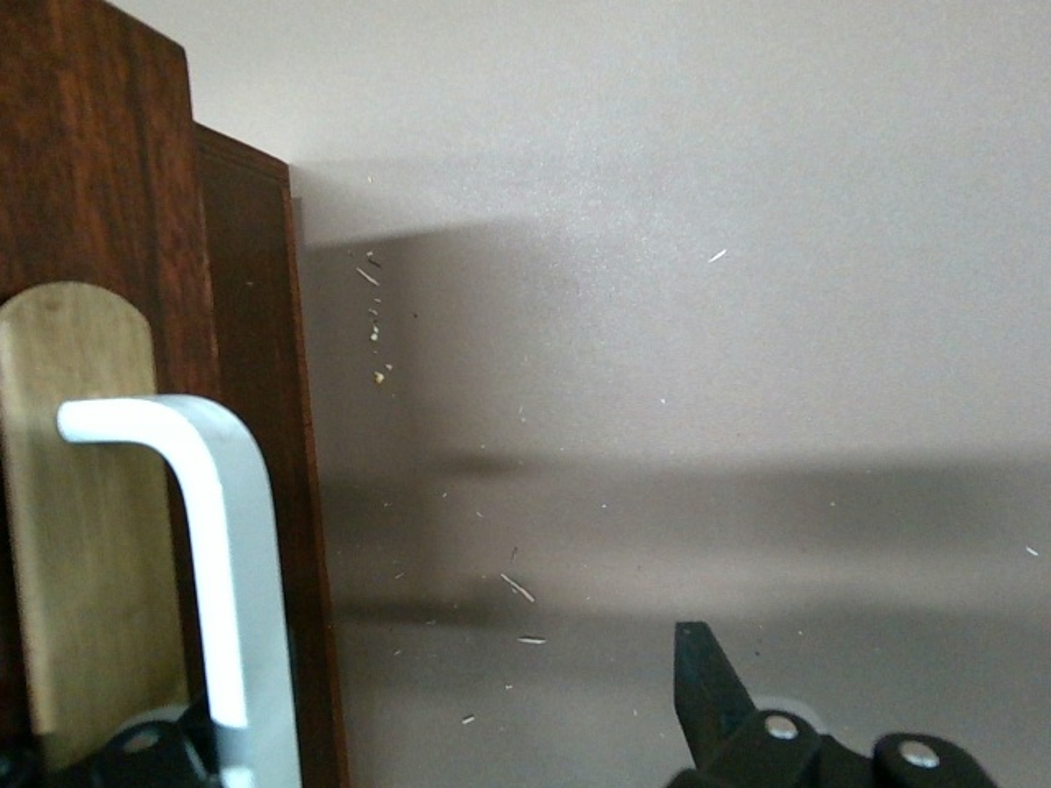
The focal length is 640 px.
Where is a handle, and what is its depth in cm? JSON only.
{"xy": [214, 455], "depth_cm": 10.5}
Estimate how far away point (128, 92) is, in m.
0.141
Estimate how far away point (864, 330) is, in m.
0.226
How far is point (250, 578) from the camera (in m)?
0.107
